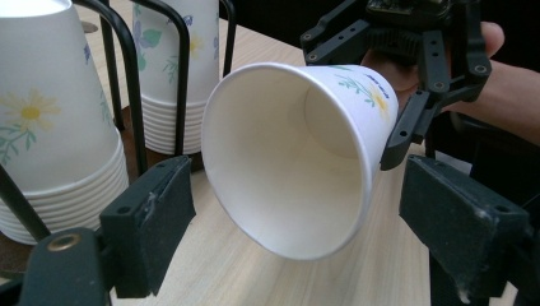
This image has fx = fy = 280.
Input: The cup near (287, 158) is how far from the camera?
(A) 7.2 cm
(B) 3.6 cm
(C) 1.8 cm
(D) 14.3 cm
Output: (D)
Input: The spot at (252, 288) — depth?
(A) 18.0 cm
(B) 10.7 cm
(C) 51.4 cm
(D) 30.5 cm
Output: (A)
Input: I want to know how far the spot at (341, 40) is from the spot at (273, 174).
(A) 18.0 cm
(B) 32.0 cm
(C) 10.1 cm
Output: (C)
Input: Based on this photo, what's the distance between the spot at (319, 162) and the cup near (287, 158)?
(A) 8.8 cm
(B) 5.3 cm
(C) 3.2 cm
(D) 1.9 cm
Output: (D)
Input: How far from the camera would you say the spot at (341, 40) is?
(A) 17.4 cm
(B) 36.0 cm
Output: (A)
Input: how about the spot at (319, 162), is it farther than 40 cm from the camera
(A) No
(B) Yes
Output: (A)
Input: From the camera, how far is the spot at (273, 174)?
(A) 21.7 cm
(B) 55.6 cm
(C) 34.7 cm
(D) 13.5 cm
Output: (D)
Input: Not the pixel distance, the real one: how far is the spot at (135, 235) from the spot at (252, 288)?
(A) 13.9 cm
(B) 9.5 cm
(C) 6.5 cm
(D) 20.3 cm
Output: (A)
